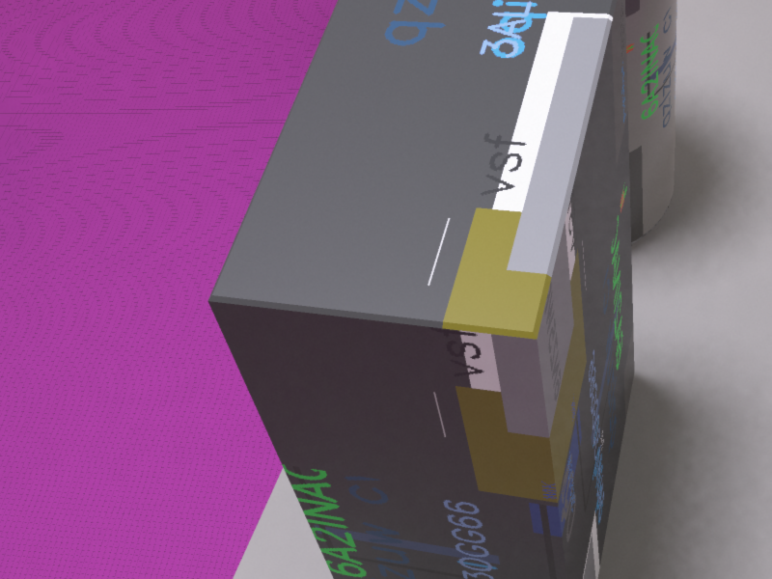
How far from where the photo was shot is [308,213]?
231 mm

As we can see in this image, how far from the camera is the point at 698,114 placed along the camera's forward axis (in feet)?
1.434

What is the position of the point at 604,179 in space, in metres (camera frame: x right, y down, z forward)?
(0.046, -0.023, 0.265)

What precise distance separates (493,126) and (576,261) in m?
0.030

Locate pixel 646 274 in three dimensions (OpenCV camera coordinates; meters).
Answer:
(0.083, -0.005, 0.398)

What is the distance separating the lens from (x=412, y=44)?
10.07 inches

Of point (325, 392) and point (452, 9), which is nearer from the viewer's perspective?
point (325, 392)

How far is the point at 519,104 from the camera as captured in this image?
24.0 cm

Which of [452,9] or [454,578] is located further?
[454,578]

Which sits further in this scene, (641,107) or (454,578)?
(641,107)

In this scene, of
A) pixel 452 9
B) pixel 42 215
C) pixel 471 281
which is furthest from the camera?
pixel 42 215

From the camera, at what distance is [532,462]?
9.39 inches

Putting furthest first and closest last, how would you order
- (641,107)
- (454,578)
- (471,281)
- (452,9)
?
(641,107)
(454,578)
(452,9)
(471,281)

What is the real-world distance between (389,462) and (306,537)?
11.4 centimetres

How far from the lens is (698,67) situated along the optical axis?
45.2 cm

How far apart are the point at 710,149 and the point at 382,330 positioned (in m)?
0.244

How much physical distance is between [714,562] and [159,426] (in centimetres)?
160.1

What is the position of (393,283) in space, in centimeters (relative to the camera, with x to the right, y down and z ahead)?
(0.1, -0.1, 21.7)

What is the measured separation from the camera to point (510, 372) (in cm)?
21.6

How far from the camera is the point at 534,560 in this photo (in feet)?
0.892

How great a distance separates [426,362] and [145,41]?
2341 millimetres

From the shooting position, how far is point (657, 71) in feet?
1.162

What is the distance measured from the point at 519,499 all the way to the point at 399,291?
2.36 inches
